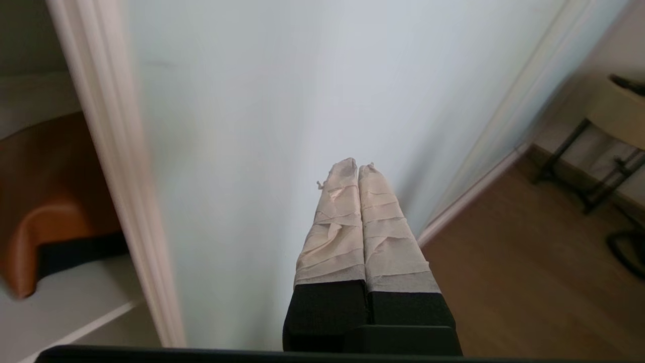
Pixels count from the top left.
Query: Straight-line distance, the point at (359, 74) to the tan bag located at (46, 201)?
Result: 36.9 centimeters
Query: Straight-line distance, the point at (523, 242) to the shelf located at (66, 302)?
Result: 167.8 centimeters
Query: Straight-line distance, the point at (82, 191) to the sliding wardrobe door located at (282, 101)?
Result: 27.5 centimeters
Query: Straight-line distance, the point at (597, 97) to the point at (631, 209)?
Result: 76.3 centimeters
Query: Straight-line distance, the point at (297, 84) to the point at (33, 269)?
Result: 35.1 centimeters
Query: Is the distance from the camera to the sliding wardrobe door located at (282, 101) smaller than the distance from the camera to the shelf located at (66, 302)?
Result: yes
